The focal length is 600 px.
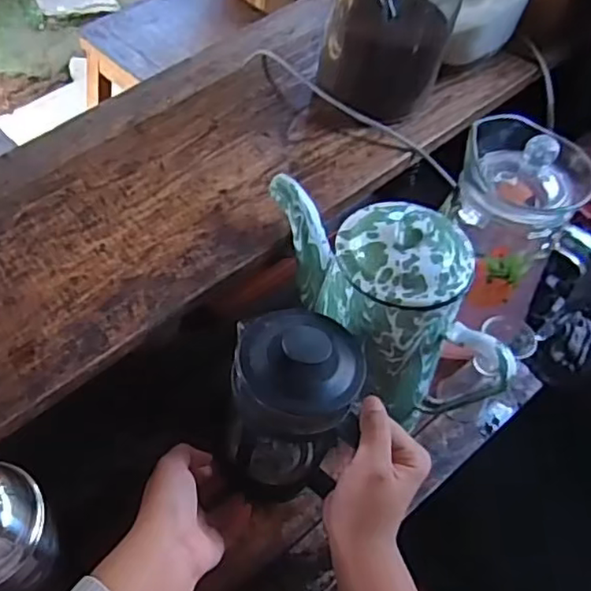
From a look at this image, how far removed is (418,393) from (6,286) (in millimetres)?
352

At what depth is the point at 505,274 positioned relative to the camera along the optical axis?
54.2cm

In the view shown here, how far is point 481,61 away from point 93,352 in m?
0.494

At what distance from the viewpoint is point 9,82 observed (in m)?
2.317

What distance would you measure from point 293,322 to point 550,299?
1.090 feet

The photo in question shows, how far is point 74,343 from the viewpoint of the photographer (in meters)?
0.427

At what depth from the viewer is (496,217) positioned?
52.0 cm

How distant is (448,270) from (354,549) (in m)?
0.201

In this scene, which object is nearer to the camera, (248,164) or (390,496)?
(390,496)

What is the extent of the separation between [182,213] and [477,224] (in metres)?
0.239

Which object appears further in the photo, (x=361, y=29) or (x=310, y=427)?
(x=361, y=29)

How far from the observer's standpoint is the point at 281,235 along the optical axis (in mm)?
518

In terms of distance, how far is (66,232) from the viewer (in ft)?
1.611

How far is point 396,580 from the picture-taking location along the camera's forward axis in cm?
41.1

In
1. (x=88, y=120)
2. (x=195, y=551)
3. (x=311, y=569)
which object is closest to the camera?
(x=195, y=551)

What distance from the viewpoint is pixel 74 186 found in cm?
52.2

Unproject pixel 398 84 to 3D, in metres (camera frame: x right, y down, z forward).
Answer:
(0.086, -0.185, 0.597)

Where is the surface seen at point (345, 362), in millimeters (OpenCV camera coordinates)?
(32, 47, 423)

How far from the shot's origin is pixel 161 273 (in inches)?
18.85

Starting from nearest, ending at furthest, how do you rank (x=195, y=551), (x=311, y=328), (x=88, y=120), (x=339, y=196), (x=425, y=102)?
(x=195, y=551)
(x=311, y=328)
(x=339, y=196)
(x=425, y=102)
(x=88, y=120)

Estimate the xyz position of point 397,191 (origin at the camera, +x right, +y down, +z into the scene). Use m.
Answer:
(0.120, -0.124, 0.810)

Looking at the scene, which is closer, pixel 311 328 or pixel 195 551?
pixel 195 551

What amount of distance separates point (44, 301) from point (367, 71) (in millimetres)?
349
